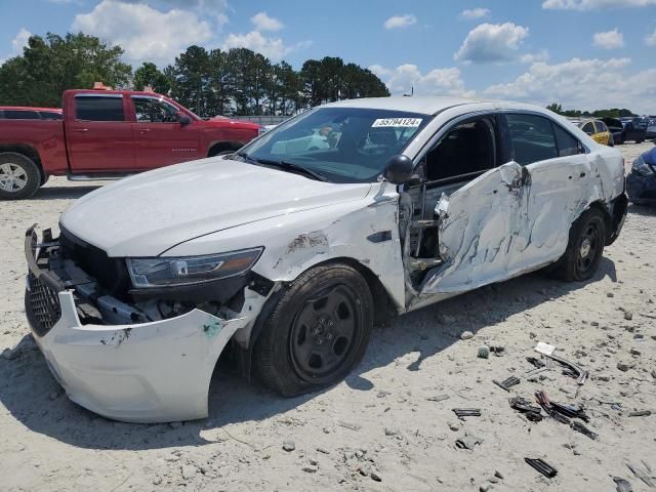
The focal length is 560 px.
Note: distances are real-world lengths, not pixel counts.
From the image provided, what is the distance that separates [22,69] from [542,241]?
62163mm

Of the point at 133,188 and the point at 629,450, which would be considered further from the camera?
the point at 133,188

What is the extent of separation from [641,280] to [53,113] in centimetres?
1016

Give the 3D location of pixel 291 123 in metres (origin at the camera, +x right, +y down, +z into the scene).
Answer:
(-0.30, -1.02, 4.63)

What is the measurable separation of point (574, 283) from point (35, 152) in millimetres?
8792

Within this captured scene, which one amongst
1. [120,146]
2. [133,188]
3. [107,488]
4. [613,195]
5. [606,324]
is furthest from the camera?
[120,146]

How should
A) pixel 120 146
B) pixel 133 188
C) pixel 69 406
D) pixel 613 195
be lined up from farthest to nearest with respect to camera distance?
pixel 120 146, pixel 613 195, pixel 133 188, pixel 69 406

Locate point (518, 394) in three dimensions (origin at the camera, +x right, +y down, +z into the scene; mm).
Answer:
(1153, 898, 3367)

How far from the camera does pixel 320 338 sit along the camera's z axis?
322cm

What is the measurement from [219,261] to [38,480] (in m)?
1.26

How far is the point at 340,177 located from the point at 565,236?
2.47 meters

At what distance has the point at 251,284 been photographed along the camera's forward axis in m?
2.83

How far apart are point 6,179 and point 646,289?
9.60 metres

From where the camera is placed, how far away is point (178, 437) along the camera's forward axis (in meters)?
2.81

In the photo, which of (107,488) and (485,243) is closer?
(107,488)

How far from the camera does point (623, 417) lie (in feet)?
10.4

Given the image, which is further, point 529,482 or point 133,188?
point 133,188

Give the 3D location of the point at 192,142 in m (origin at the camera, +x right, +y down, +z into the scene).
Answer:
(-2.58, -1.96, 10.55)

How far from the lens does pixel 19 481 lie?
247 centimetres

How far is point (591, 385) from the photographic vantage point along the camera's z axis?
3.49 m

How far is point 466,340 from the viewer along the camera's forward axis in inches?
159

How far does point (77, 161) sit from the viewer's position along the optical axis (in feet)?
32.1

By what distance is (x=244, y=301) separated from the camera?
2812 mm
